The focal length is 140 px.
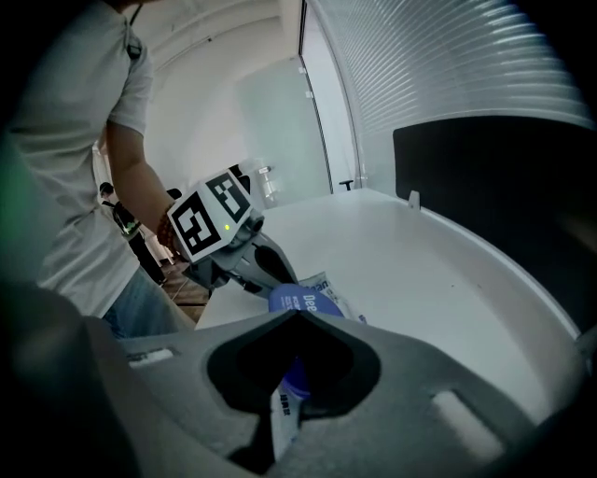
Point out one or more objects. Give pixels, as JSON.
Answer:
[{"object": "blue lid", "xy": [303, 302]}]

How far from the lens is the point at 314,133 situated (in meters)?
1.217

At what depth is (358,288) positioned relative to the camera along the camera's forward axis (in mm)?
193

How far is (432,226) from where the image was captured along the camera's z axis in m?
0.253

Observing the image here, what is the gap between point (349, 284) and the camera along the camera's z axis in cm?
20.4

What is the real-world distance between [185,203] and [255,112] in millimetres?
1747

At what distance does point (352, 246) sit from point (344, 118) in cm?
143.0

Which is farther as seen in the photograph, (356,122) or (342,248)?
(356,122)

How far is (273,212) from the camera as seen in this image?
0.636 meters

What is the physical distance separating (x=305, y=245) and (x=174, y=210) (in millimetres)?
259

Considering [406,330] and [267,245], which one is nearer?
[406,330]

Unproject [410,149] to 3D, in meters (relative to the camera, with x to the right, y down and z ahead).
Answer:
(0.296, -0.240, 0.285)

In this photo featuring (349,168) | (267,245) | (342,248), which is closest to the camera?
(267,245)

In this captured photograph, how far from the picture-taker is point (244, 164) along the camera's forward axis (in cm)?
149.5

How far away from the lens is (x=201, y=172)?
1585 millimetres

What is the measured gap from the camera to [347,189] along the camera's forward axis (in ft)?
4.835

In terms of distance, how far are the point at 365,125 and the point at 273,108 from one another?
120.4 centimetres

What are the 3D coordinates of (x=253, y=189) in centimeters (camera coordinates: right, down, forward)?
(-59.2, -60.5, 164.1)
